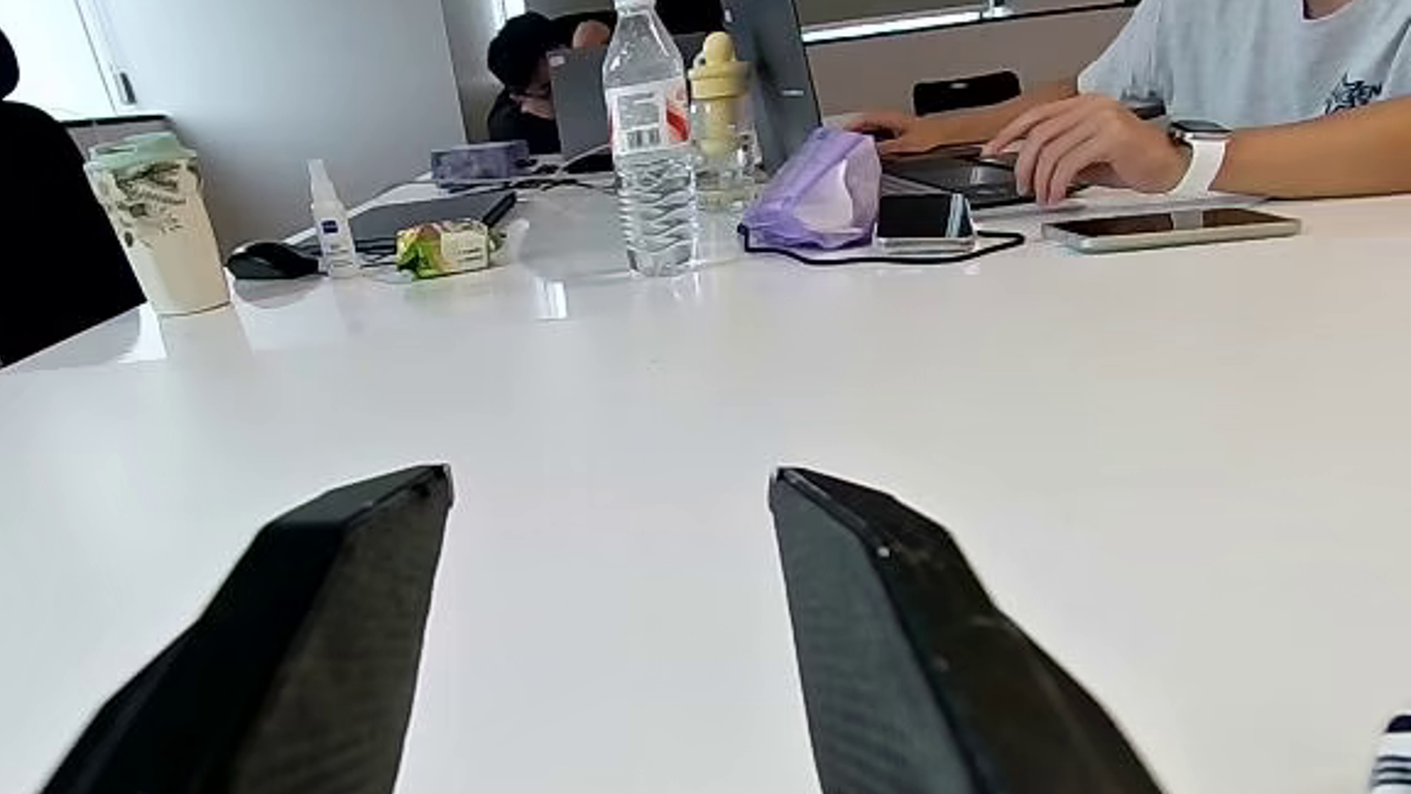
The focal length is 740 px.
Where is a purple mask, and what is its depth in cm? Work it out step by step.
Location: (821, 194)
Edge pixels: (763, 189), (878, 189)
Apparent size = 878 - 763 = 115 px
True size ≈ 10.8 cm
Distance from the camera = focal length · true size / apparent size = 740 · 10.8 / 115 = 69.5 cm
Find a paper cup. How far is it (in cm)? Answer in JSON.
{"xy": [165, 221], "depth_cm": 66.0}
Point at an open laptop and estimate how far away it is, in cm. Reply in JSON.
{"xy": [775, 60], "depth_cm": 79.3}
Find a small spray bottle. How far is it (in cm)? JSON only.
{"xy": [336, 221], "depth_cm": 76.4}
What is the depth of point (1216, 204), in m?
0.65
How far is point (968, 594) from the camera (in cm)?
6.5
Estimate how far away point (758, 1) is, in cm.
78.7
